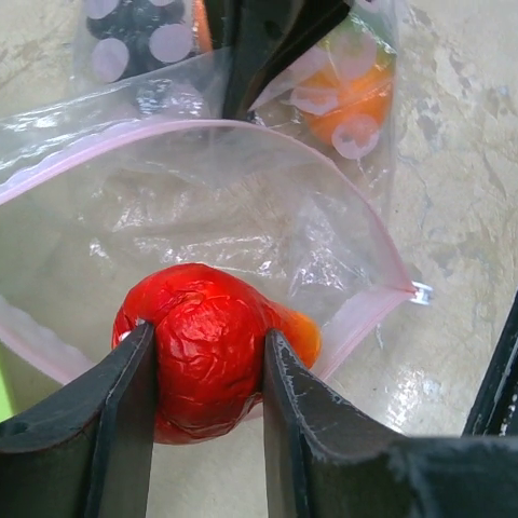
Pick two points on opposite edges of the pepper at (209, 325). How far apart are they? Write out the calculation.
True size ~ 4.9 cm
Opposite edges: (181, 264), (249, 411)
Apparent size = sqrt((249 - 181)**2 + (411 - 264)**2) = 162 px
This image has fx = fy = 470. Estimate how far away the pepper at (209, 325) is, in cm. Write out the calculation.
Distance = focal length * true size / apparent size = 470 * 4.9 / 162 = 14.2 cm
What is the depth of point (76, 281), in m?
0.26
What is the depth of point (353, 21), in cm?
24.4
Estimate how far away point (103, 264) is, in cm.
27.0
